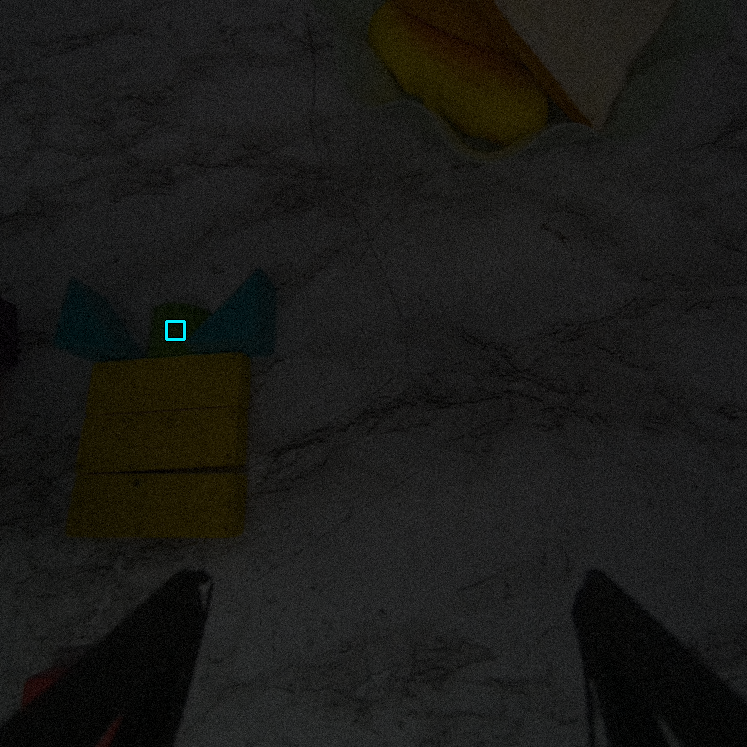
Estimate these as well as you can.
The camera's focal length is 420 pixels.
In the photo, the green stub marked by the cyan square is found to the left of the gripper.
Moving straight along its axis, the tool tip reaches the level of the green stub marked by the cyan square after 167mm.
